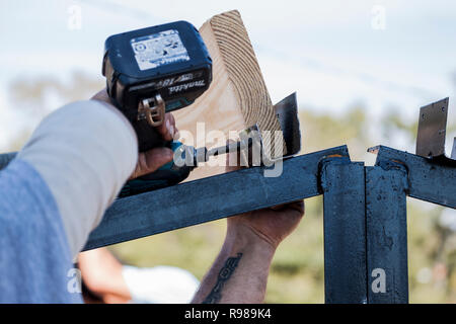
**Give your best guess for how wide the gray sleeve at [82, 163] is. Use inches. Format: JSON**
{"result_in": 6.3}

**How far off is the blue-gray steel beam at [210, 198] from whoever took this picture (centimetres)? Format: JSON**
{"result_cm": 126.4}

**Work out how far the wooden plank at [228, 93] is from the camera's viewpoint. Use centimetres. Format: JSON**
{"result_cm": 131.9}

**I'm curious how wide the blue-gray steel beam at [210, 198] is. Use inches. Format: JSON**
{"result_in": 2.3}

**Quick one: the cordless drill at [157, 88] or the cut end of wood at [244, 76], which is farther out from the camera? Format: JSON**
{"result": "cut end of wood"}

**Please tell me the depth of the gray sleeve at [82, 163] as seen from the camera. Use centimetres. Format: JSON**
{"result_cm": 90.9}

